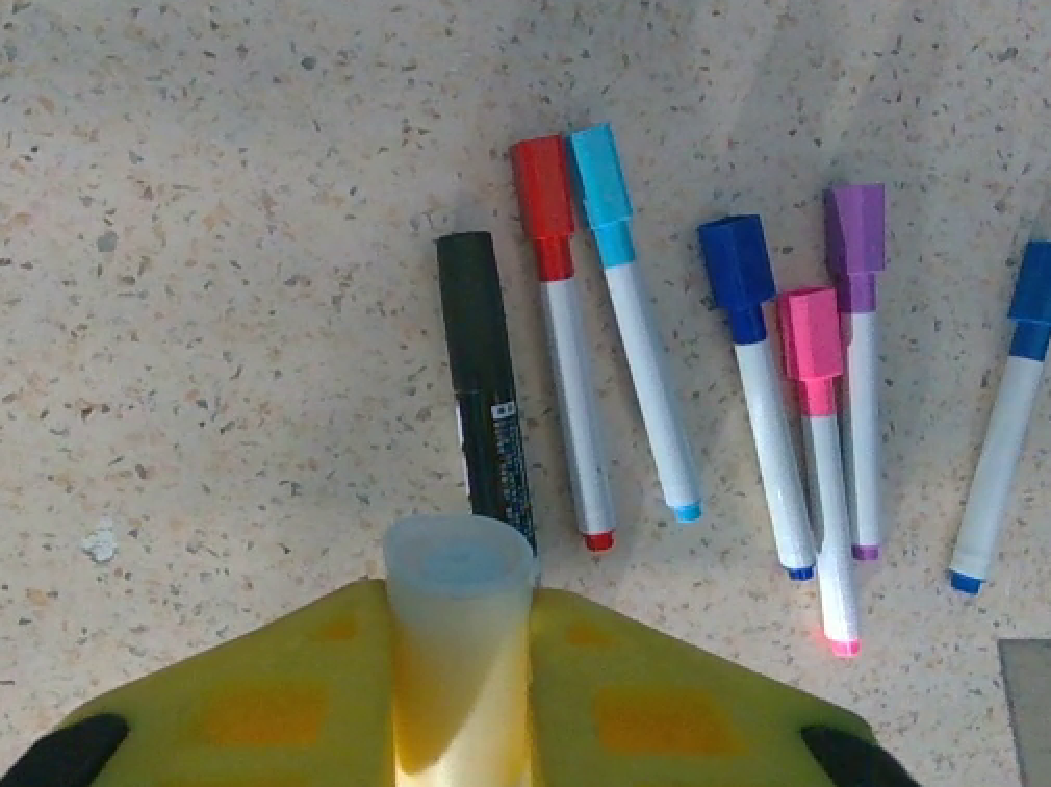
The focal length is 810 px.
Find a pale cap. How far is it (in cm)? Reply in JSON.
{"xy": [458, 569], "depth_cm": 8.4}
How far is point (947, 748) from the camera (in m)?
0.254
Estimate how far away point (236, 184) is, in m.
0.190
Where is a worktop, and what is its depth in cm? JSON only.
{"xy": [96, 153], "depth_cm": 18.3}
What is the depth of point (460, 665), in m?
0.084
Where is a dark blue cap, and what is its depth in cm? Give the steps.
Location: (735, 263)
Edges: (710, 286), (771, 273)
Size in pixels = √((771 − 710)² + (286 − 273)²) = 62 px
Actual size ≈ 1.6 cm
Depth = focal length × actual size ÷ size in pixels = 810 × 1.6 ÷ 62 = 20.9 cm
